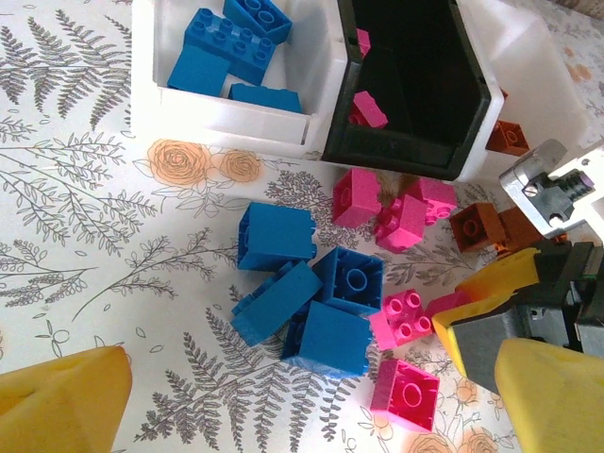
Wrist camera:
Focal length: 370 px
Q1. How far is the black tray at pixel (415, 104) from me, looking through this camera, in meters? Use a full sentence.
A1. The range from the camera to the black tray at pixel (415, 104) is 0.339 meters.

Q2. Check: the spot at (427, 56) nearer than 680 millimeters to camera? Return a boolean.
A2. true

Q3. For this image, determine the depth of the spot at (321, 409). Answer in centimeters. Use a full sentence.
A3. From the viewpoint of this photo, the spot at (321, 409) is 21.4 centimeters away.

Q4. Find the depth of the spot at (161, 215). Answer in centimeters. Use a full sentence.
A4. The depth of the spot at (161, 215) is 22.6 centimeters.

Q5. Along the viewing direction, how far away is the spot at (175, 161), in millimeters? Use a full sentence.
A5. In this image, the depth of the spot at (175, 161) is roughly 243 millimeters.

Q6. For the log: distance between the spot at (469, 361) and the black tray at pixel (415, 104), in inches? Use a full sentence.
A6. The estimated distance from the black tray at pixel (415, 104) to the spot at (469, 361) is 9.1 inches.

